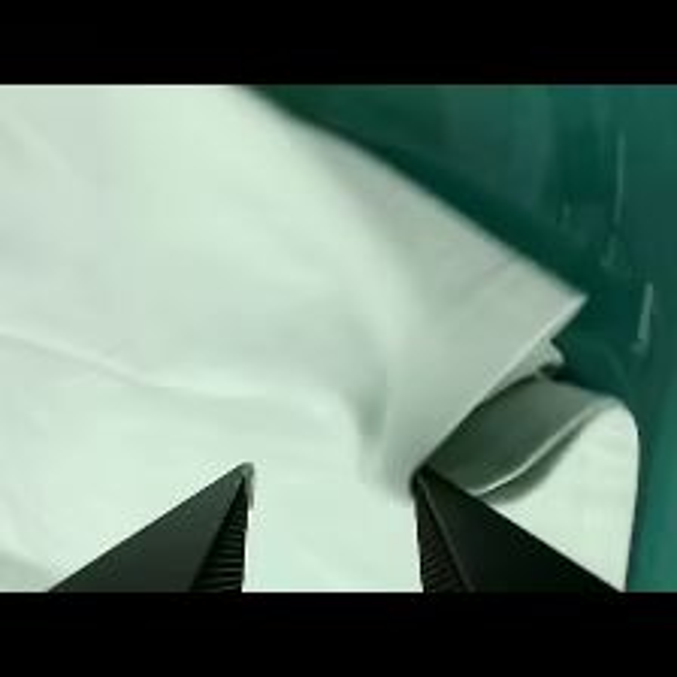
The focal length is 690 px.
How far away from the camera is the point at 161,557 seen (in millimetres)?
116

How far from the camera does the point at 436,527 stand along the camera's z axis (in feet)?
0.450

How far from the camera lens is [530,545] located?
0.118 metres

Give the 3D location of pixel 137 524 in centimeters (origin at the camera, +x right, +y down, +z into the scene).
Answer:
(-7.6, 7.2, 33.8)

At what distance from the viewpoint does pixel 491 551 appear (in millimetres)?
116

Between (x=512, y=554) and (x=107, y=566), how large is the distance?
0.218ft

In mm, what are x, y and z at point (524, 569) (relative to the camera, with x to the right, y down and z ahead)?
(36, 30, 109)

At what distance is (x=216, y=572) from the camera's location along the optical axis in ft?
0.441

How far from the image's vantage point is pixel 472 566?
11.7 cm

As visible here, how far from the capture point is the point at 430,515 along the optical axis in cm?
14.3

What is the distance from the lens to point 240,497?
15.2 cm

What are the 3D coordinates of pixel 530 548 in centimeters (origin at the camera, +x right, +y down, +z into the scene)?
(4.0, 2.9, 11.7)

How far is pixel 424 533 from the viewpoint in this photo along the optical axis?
15.0 cm
